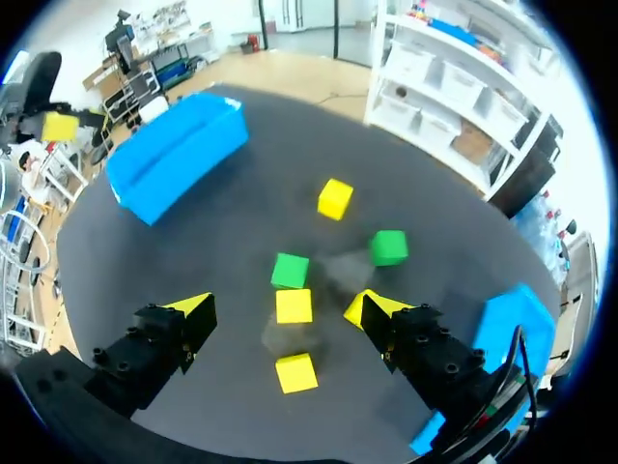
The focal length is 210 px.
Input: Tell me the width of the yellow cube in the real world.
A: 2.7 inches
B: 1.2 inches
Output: B
